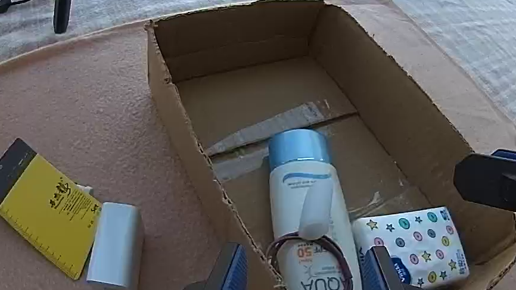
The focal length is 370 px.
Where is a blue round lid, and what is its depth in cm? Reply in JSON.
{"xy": [295, 144], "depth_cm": 24.5}
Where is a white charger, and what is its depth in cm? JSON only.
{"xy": [119, 235], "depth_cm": 17.3}
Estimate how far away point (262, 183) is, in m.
0.253
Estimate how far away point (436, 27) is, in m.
0.506
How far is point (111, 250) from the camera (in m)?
0.167
